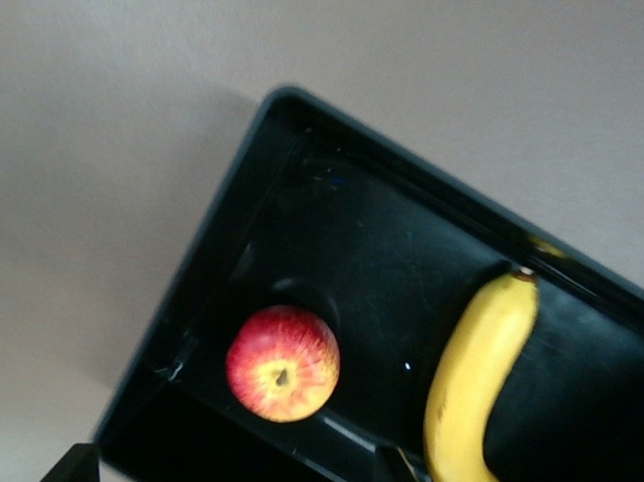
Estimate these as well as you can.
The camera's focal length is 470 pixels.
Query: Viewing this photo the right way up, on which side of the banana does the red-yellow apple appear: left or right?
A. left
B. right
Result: A.
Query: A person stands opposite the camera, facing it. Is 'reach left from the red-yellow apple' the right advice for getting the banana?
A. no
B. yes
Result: B.
